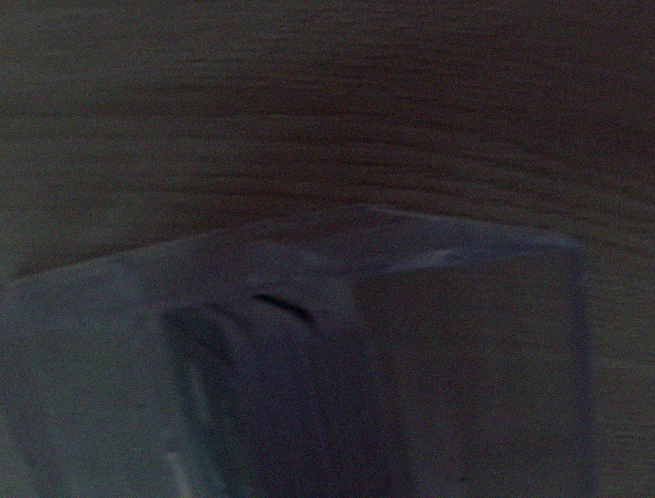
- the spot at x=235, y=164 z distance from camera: 6.0 inches
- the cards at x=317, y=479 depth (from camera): 3.6 inches
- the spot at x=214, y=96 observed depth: 5.9 inches
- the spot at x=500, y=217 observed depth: 6.1 inches
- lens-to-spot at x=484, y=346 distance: 6.3 inches
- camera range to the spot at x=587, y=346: 6.3 inches
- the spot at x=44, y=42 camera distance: 5.8 inches
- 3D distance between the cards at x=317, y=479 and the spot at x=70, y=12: 4.7 inches
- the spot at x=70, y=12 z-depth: 5.7 inches
